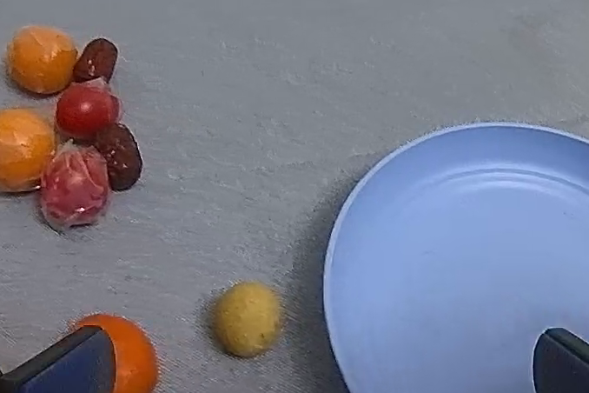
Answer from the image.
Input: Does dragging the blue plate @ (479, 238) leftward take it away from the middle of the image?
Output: no
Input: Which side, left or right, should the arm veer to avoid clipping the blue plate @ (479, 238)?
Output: left
